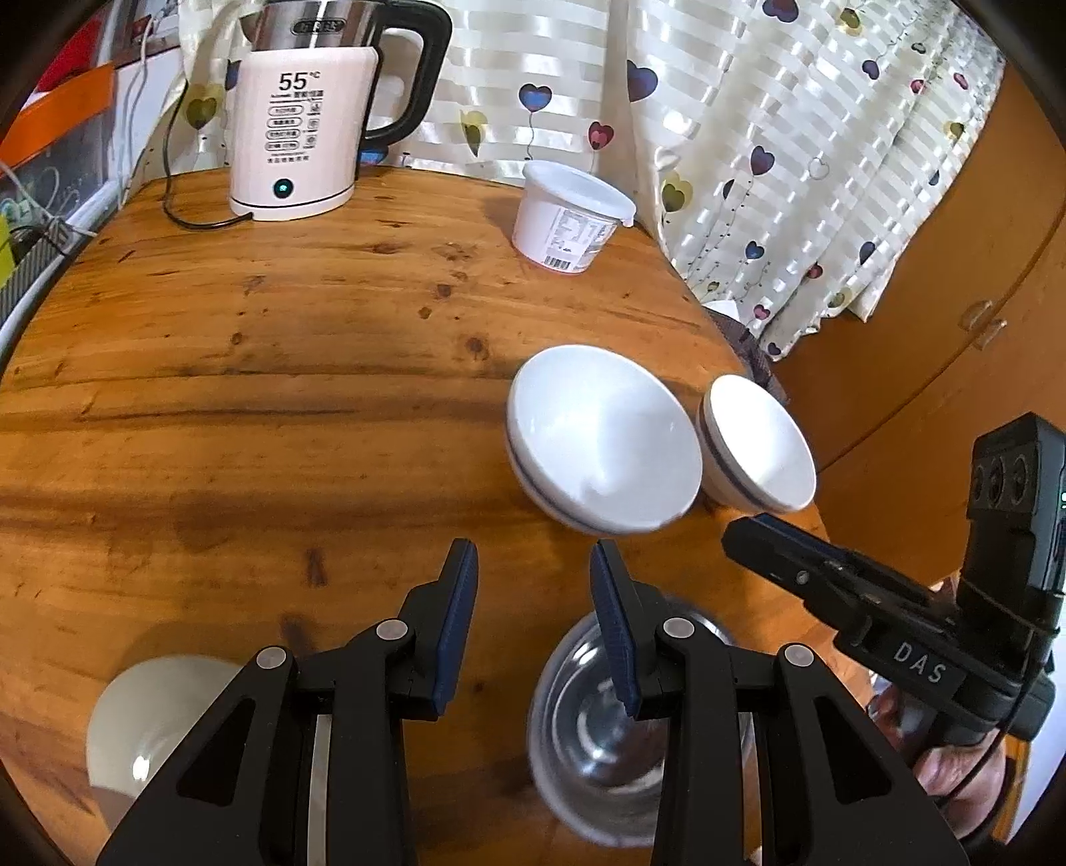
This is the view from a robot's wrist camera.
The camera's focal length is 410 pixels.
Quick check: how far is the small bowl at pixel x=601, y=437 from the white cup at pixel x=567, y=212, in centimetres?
22.1cm.
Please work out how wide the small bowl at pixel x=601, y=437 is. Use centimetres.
10.9cm.
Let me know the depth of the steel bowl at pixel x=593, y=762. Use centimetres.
15.9cm.
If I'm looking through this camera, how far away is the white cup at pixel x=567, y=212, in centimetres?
32.3cm.
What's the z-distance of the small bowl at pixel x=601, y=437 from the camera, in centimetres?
24.2cm.
